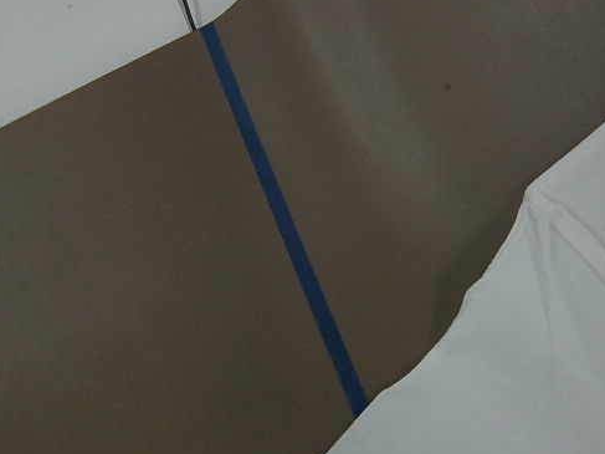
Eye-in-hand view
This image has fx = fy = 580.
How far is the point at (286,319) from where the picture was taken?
Roughly 34.2 centimeters from the viewpoint.

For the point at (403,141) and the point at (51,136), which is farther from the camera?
My answer is the point at (51,136).

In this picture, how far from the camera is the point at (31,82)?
It's roughly 56.7 centimeters from the lens.

